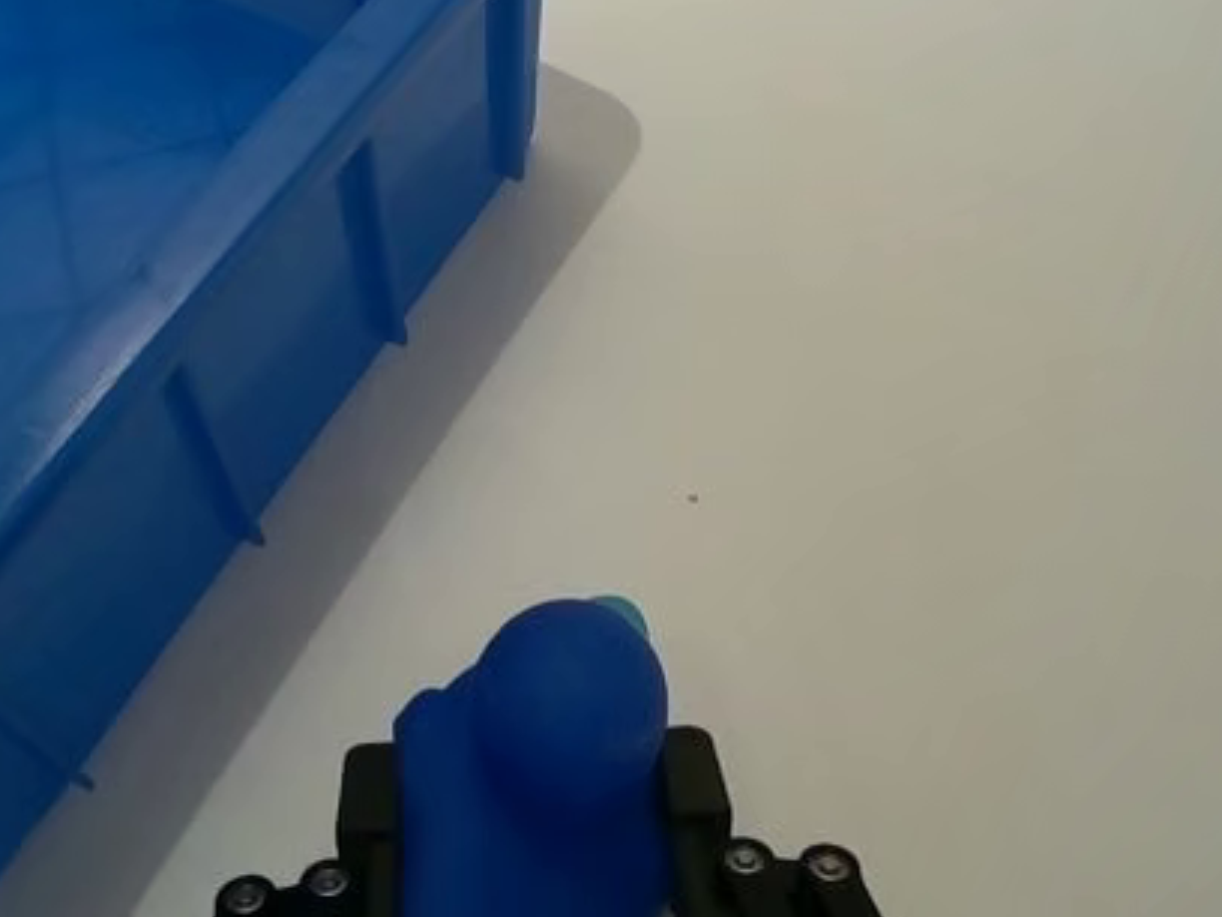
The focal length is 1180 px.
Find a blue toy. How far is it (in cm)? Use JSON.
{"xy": [531, 789], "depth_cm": 14.6}
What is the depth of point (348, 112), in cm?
15.7
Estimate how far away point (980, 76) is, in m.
0.264
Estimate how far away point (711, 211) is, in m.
0.243
